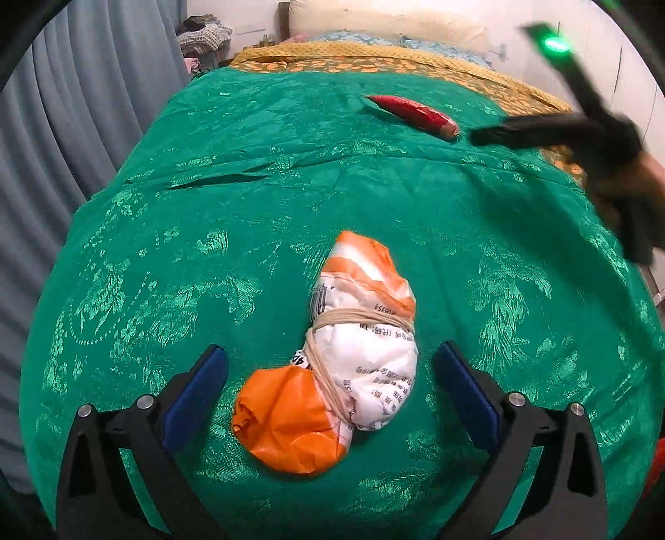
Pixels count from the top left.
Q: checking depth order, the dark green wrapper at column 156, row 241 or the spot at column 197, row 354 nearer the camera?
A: Not in this picture.
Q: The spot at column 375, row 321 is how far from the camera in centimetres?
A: Around 8.8 cm.
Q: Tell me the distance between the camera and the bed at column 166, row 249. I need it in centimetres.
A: Around 15.0 cm.
